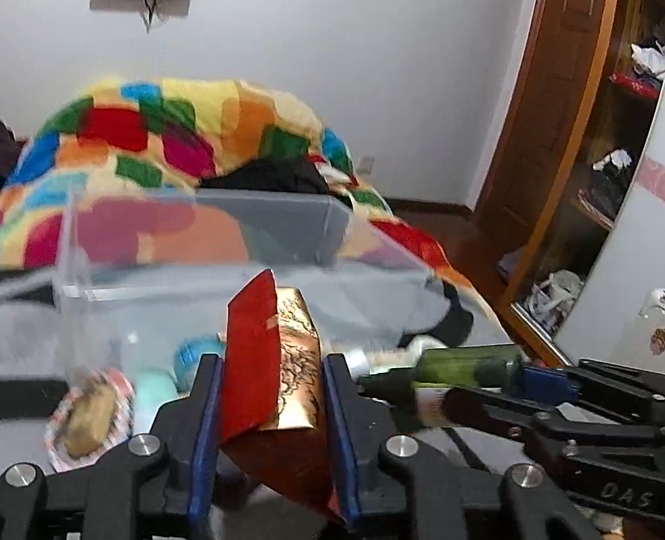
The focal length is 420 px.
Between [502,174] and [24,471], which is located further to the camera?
[502,174]

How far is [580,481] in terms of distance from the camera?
11.0 centimetres

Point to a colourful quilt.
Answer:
(181, 130)

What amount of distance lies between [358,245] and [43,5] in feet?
5.609

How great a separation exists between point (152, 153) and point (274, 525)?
795mm

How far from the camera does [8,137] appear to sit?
801 mm

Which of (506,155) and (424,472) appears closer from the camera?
(424,472)

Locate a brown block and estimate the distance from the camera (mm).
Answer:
[86,415], 178 mm

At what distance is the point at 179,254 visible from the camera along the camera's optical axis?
0.367 metres

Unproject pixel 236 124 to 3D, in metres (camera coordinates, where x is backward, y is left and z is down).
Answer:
(-0.937, 0.224, -0.349)

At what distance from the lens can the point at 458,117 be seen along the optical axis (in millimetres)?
2292

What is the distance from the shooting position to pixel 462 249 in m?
2.246

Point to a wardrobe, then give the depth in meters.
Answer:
(614, 130), 1.272 meters

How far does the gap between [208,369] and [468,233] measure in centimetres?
253.9

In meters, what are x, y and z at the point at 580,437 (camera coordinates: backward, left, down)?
(-0.130, -0.097, 0.063)

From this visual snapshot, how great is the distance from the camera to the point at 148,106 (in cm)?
82.8

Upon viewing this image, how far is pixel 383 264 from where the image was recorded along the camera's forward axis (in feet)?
1.172

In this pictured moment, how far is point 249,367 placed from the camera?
113 millimetres

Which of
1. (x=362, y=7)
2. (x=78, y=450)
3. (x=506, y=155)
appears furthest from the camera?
(x=506, y=155)

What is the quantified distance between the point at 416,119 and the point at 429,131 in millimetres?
132
